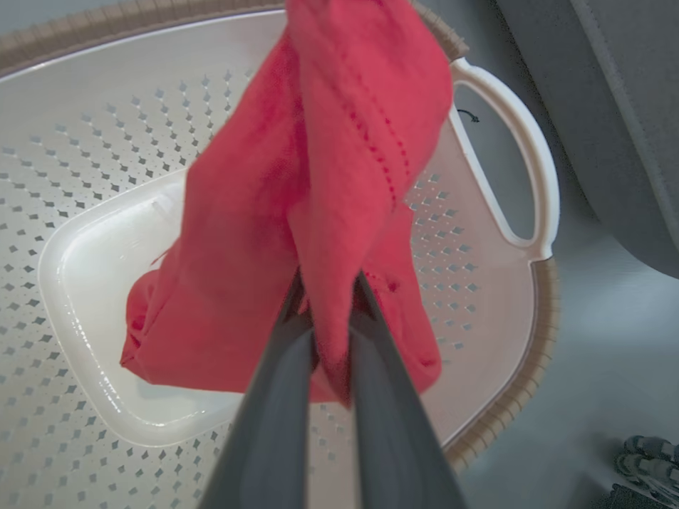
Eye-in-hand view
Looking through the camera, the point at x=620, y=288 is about 16 in away.
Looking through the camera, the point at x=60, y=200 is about 8 in away.
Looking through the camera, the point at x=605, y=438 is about 15 in away.
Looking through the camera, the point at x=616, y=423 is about 16 in away.
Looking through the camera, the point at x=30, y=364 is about 8 in away.
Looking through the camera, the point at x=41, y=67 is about 5 in away.
